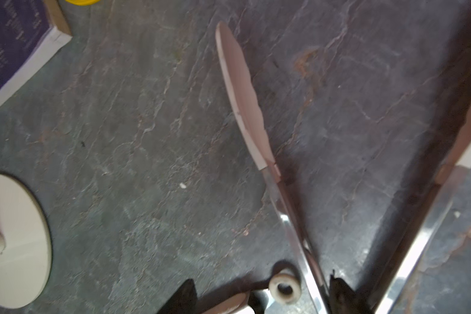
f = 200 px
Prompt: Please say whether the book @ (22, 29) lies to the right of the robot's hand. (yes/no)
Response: no

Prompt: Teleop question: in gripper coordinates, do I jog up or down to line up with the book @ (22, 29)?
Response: up

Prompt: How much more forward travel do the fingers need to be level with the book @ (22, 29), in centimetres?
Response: approximately 15.7 cm

